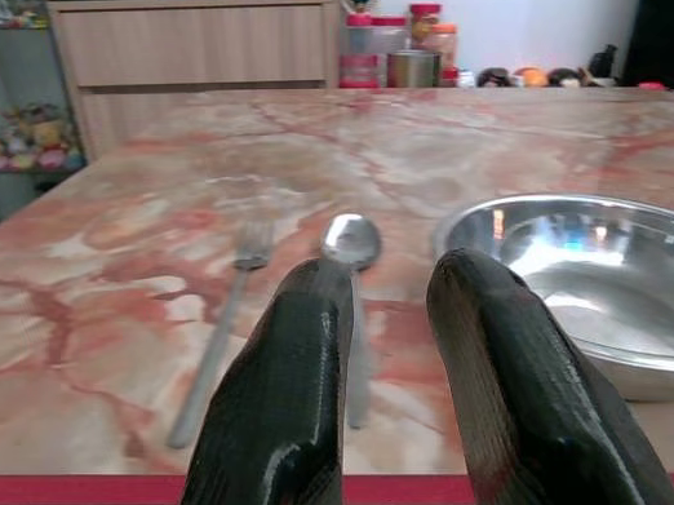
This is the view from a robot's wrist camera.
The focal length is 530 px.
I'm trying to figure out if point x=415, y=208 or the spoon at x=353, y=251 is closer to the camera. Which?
The spoon at x=353, y=251.
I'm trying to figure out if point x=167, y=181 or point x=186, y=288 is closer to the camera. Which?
Point x=186, y=288.
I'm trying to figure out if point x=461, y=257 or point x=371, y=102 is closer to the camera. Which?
Point x=461, y=257.
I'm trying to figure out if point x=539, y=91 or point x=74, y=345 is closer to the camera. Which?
Point x=74, y=345.
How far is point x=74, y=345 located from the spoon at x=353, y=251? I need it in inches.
Roughly 6.7 inches.
